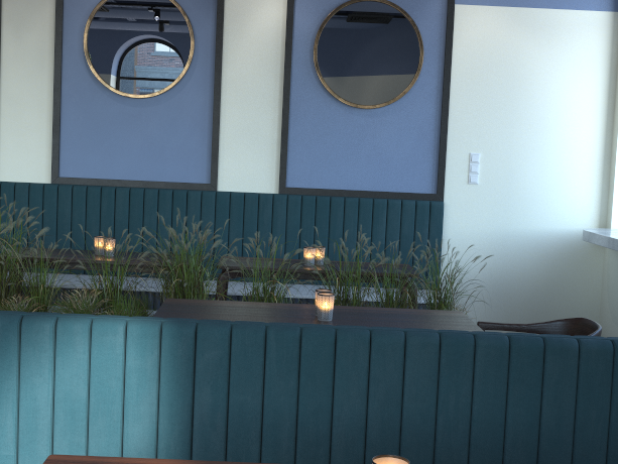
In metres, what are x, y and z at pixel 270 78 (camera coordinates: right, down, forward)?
(-0.30, -1.20, 6.94)

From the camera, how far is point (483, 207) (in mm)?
7088

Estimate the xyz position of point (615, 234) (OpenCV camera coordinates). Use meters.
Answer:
(2.20, 0.02, 6.47)

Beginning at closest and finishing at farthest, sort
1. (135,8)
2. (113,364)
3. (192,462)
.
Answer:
(192,462) < (113,364) < (135,8)

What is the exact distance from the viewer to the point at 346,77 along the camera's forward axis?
6945 mm

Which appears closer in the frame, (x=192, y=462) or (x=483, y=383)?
(x=192, y=462)

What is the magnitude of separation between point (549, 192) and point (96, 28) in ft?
12.4

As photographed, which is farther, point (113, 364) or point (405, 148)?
point (405, 148)

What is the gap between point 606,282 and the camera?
7077 millimetres

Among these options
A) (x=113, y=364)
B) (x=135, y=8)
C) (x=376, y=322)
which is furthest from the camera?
(x=135, y=8)

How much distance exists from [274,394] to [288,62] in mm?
4475

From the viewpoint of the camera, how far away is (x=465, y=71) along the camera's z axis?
698 cm

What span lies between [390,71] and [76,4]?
249 cm

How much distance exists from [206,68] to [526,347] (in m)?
4.64

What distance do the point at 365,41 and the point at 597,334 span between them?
3.65 m

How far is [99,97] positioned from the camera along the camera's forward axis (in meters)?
6.91

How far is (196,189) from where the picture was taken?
22.9ft

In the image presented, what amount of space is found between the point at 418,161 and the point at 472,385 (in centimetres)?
433

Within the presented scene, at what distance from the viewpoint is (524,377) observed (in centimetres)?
284

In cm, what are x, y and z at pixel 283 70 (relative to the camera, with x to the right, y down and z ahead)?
(-20, -126, 693)

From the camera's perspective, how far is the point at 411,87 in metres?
6.95

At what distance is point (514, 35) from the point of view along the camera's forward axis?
697 centimetres

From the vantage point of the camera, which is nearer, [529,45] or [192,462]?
[192,462]
